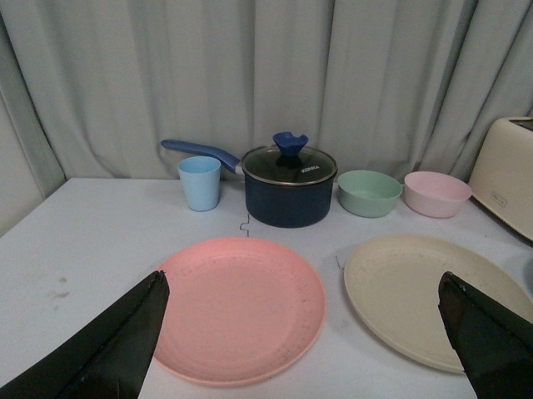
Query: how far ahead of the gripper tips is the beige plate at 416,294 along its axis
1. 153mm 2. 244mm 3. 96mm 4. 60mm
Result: 2
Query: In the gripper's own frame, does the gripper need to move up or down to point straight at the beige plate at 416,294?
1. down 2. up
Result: 1
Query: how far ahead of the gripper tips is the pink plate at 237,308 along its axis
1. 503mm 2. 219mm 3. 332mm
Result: 2
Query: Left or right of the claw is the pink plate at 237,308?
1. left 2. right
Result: 1
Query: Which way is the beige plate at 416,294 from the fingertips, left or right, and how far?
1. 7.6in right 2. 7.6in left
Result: 1
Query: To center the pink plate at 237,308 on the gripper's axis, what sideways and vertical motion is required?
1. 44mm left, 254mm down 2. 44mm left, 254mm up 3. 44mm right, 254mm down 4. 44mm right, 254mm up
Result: 1
